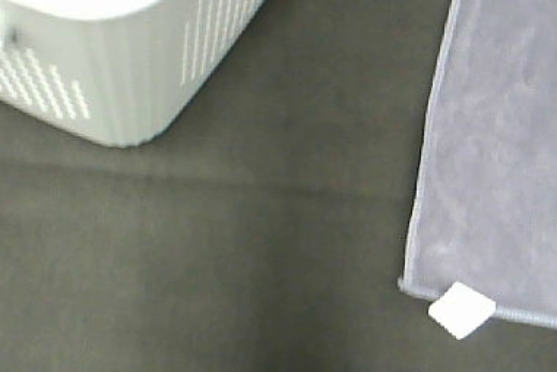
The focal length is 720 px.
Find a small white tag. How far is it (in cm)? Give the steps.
Pixel: (462, 309)
Opposite edges: (443, 326), (480, 293)
Apparent size = √((480 − 443)² + (326 − 293)²) = 50 px
Real size ≈ 3.0 cm
Distance from the camera = focal length × real size ÷ apparent size = 720 × 3.0 ÷ 50 = 43.2 cm
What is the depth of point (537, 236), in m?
0.45
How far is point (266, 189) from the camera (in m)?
0.46
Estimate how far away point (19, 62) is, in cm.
36.6
